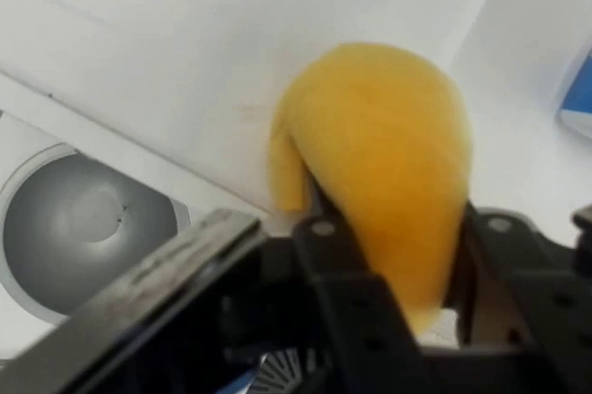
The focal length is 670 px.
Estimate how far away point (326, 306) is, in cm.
9.8
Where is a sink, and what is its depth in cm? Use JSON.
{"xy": [79, 248], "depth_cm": 60.3}
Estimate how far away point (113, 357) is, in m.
0.092
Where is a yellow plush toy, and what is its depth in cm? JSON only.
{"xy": [384, 120], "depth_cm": 14.9}
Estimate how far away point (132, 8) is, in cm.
18.0
